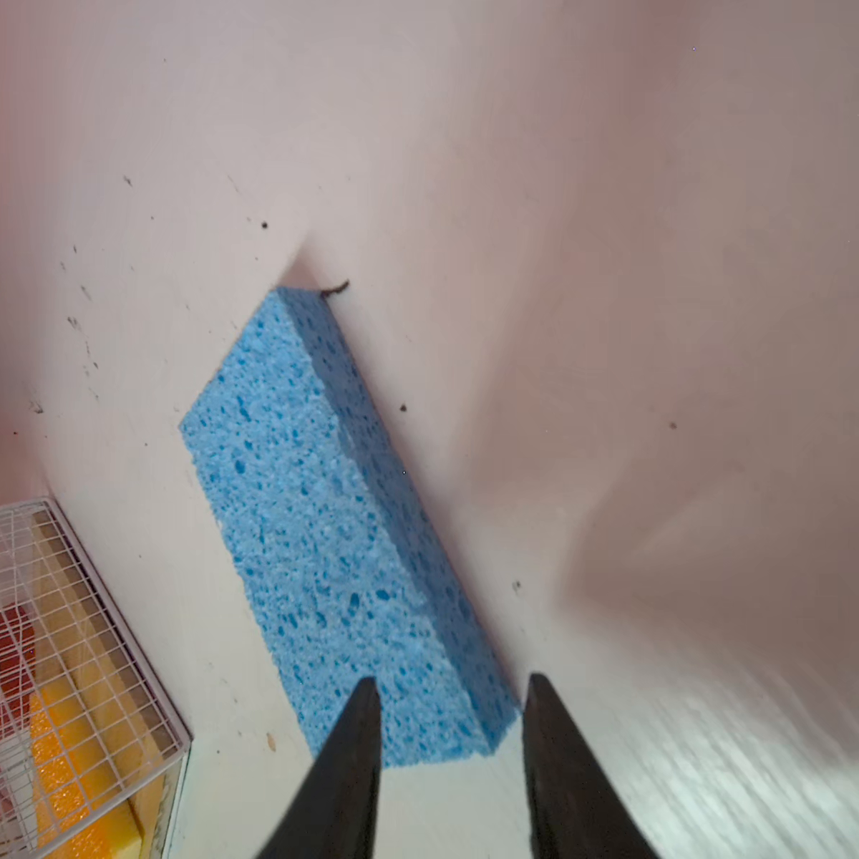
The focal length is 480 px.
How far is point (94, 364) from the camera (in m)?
0.25
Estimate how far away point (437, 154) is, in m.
0.11
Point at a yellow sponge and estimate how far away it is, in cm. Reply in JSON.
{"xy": [53, 720], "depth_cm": 30.1}
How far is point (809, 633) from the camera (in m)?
0.08
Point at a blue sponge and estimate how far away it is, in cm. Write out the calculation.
Position in the image: (339, 559)
Edge pixels: (233, 348), (431, 762)
Apparent span = sqrt((431 - 233)^2 + (762 - 348)^2) = 459 px
Actual span: about 11.7 cm
Depth = focal length * actual span / apparent span = 480 * 11.7 / 459 = 12.2 cm
